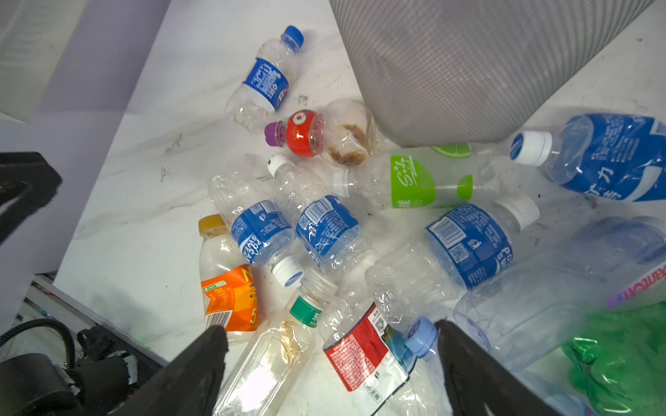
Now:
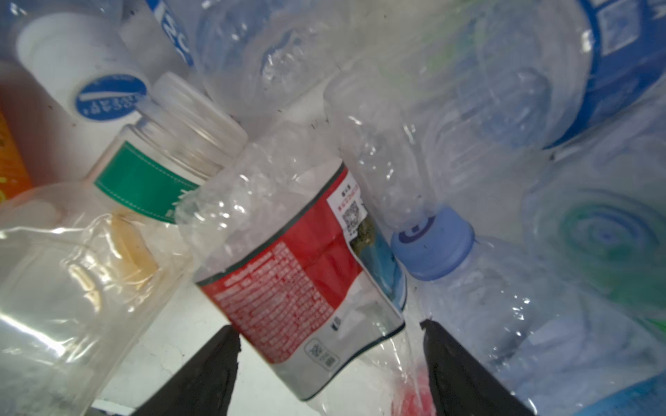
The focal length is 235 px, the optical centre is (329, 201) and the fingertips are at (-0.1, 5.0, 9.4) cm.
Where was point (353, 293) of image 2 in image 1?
[384, 361]
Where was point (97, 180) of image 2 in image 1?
[290, 310]
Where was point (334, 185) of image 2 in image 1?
[370, 311]
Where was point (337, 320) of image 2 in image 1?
[377, 373]
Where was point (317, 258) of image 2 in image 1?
[366, 342]
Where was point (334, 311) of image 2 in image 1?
[375, 368]
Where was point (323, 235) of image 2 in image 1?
[367, 332]
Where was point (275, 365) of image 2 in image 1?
[351, 392]
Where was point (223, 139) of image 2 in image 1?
[328, 292]
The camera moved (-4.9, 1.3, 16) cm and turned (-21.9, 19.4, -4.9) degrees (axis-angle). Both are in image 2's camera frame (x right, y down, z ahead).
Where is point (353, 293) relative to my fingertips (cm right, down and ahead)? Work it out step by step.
Match in image 1: (384, 361)
Lens distortion: small
With the camera's turn undone = (384, 361) rotated by (21.9, -19.4, 4.9) degrees = (292, 251)
Shift in x = 292 - 353 = -61 px
Pixels from centre = 292 - 329 = -37 px
Depth = (focal length · move right - pixels from centre · move ahead) / shift = (235 · (-4.9) - (-37) · 16) / (-61) = (-1151.5 - (-592)) / (-61) = -559.5 / (-61) = 9.2 cm
Right of the camera ≈ 1.0 cm
Down from the camera ≈ 3.4 cm
Offset = (right, down, depth) - fingertips = (1.0, 3.4, 9.2) - (-0.1, 5.0, 9.4) = (1.1, -1.6, -0.2) cm
Between the fingers? maybe
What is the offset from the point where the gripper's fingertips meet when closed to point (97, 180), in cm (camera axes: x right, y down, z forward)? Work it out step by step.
Match in image 1: (290, 310)
Lens distortion: small
With the camera's turn undone = (290, 310) rotated by (21.9, -19.4, 4.9) degrees = (202, 212)
Shift in x = 202 - 97 = 105 px
Pixels from centre = 202 - 329 = -127 px
Depth = (focal length · move right - pixels from centre · move ahead) / shift = (235 · (-4.9) - (-127) · 16) / 105 = (-1151.5 - (-2032)) / 105 = 880.5 / 105 = 8.4 cm
Right of the camera = (x - centre x) · depth / focal length = (97 - 329) · 8.4 / 235 = -8.3 cm
Down from the camera = (y - centre y) · depth / focal length = (180 - 201) · 8.4 / 235 = -0.8 cm
Offset = (right, down, depth) - fingertips = (-8.3, -0.8, 8.4) - (-0.1, 5.0, 9.4) = (-8.2, -5.8, -1.0) cm
Between the fingers? no
